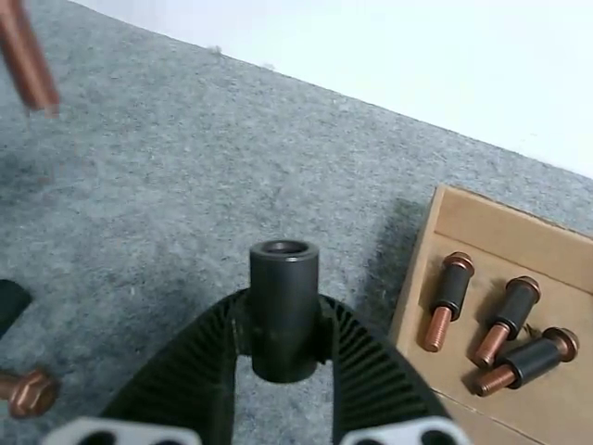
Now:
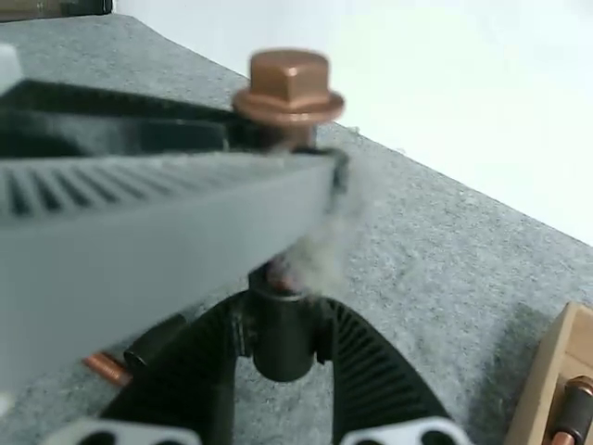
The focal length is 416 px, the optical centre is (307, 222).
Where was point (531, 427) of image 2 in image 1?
[406, 309]
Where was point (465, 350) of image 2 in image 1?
[348, 253]
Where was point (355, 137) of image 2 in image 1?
[217, 58]
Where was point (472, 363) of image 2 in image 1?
[355, 264]
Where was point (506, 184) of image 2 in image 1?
[377, 86]
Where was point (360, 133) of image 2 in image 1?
[223, 53]
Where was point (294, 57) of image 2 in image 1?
out of view
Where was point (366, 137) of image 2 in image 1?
[229, 57]
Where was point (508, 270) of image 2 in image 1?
[385, 169]
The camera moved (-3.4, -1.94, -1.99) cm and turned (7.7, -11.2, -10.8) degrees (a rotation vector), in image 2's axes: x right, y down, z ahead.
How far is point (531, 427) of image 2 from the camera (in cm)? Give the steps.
Match in image 1: (406, 309)
Lens distortion: small
Without the rotation = (406, 309) rotated by (-7.7, 11.2, 10.8) degrees = (477, 405)
Shift in x = 477 - 531 = -54 px
Pixels from centre = 477 - 307 = 170 px
Depth = (focal length * move right - pixels from centre * move ahead) / shift = (416 * (-3.4) - 170 * (-1.99)) / (-54) = (-1414.4 - (-338.3)) / (-54) = -1076.1 / (-54) = 19.9 cm
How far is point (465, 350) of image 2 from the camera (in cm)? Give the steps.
Match in image 1: (348, 253)
Lens distortion: small
Without the rotation = (348, 253) rotated by (-7.7, 11.2, 10.8) degrees = (422, 328)
Shift in x = 422 - 465 = -43 px
Pixels from centre = 422 - 307 = 115 px
Depth = (focal length * move right - pixels from centre * move ahead) / shift = (416 * (-3.4) - 115 * (-1.99)) / (-43) = (-1414.4 - (-228.85)) / (-43) = -1185.55 / (-43) = 27.6 cm
